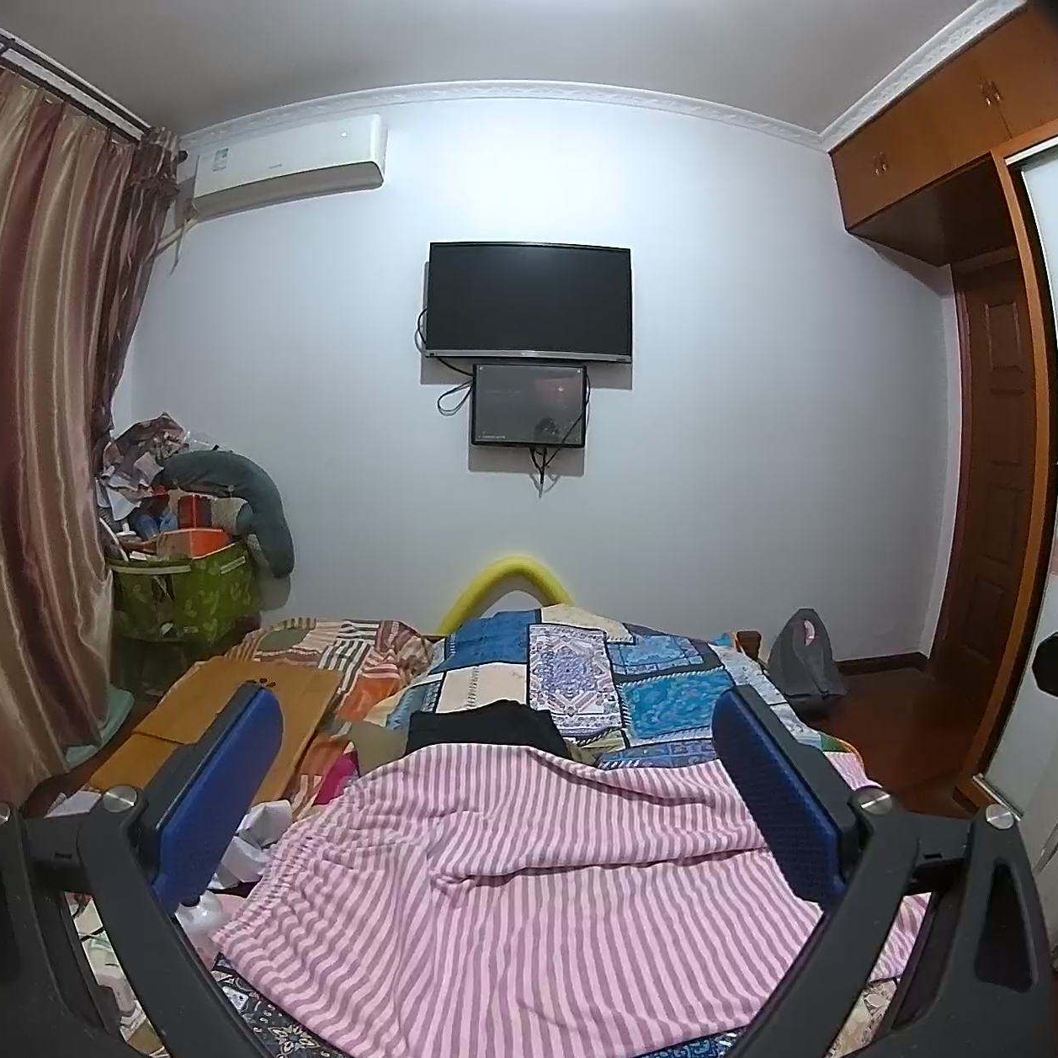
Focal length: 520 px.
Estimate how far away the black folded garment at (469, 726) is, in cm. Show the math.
Real span ~ 22.3 cm
Edge pixels: (409, 725), (556, 729)
Span in the image = sqrt((556 - 409)**2 + (729 - 725)**2) = 147 px
Depth = focal length * real span / span in the image = 520 * 22.3 / 147 = 78.9 cm
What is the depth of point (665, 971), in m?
0.30
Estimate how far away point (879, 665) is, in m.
1.94
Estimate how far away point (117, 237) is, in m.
1.39
